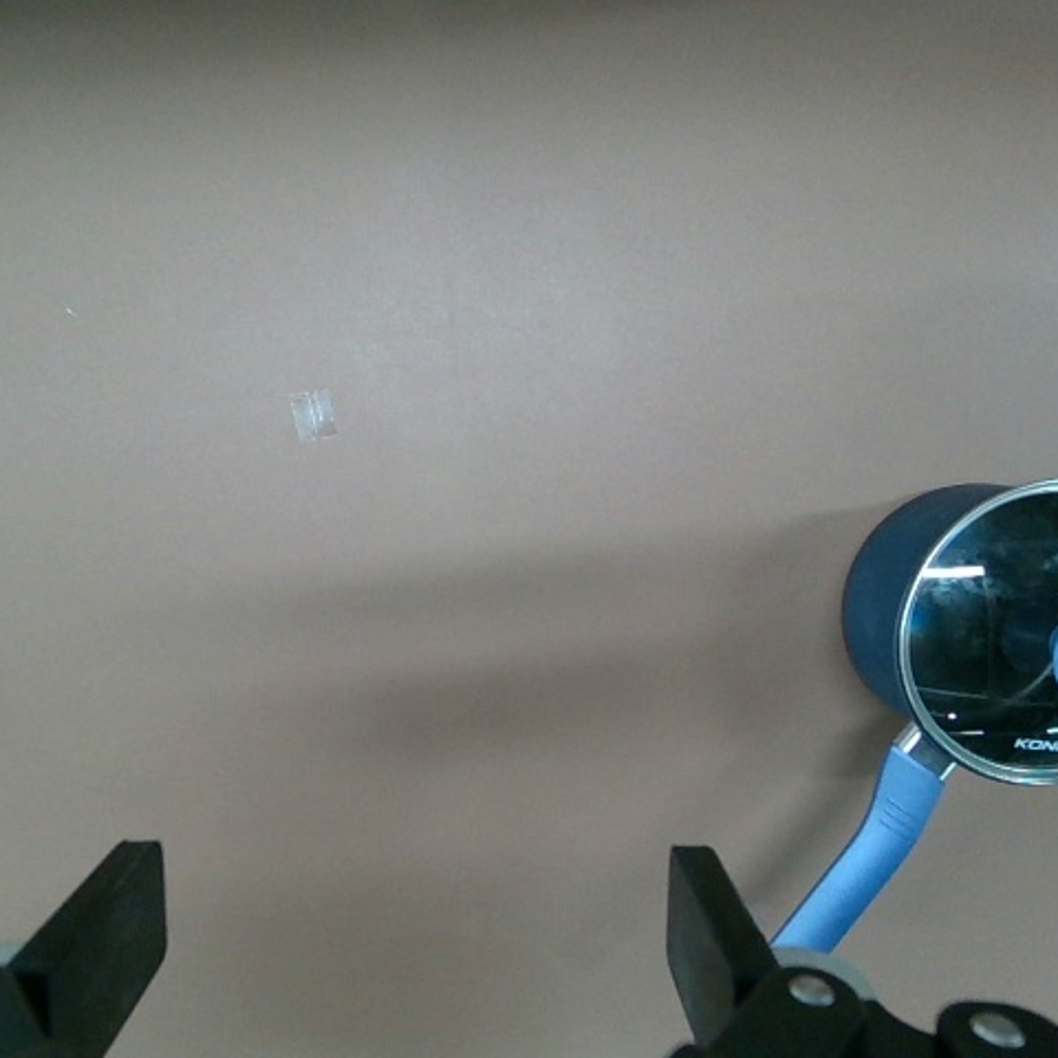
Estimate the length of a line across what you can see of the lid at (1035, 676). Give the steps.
Actual size ≈ 16.4 cm
Edges: (1035, 486), (1035, 781)
Apparent size = 781 - 486 = 295 px
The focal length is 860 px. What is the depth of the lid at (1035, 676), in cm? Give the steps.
Depth = focal length * actual size / apparent size = 860 * 16.4 / 295 = 47.8 cm
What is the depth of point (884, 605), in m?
0.479
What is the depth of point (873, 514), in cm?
53.7
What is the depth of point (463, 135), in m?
0.507
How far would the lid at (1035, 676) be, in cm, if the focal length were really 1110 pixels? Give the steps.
Depth = focal length * actual size / apparent size = 1110 * 16.4 / 295 = 61.7 cm
